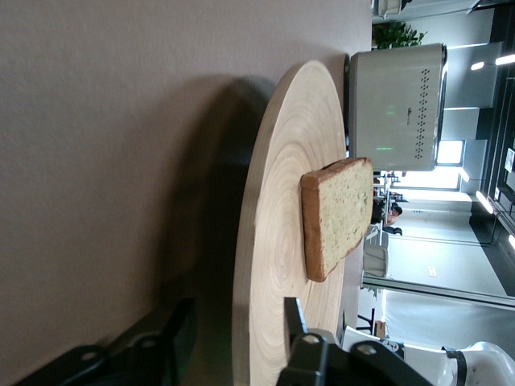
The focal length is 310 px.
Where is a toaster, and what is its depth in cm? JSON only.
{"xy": [397, 105], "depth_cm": 59.7}
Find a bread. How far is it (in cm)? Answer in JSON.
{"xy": [337, 213], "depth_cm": 31.1}
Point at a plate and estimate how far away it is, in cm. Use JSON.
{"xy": [273, 241], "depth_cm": 23.3}
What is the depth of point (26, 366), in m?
0.092
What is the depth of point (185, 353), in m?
0.139
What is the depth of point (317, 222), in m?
0.279
